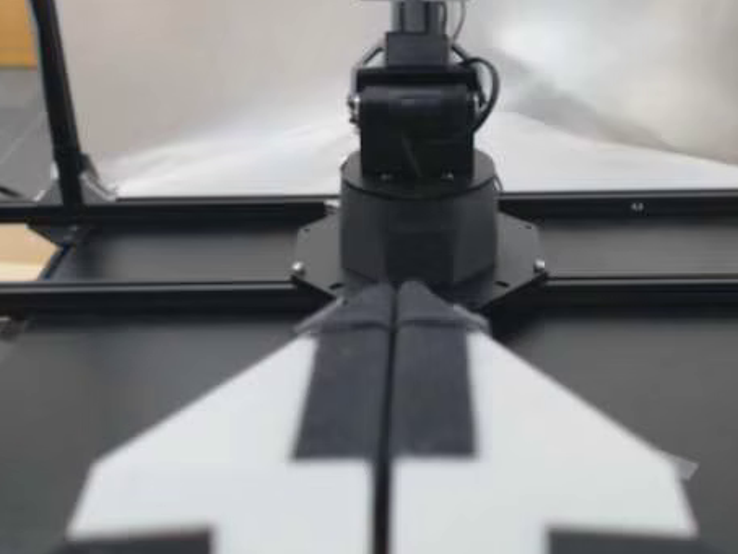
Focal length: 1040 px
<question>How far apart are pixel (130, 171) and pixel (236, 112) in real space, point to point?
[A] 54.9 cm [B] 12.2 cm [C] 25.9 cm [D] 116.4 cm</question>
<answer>B</answer>
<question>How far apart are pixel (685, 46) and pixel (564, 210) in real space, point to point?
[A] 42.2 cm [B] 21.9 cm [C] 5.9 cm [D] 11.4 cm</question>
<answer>B</answer>
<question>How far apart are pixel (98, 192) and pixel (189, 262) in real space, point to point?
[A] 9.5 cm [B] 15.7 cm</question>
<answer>B</answer>
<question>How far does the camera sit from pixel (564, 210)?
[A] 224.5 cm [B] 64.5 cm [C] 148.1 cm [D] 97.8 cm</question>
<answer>D</answer>
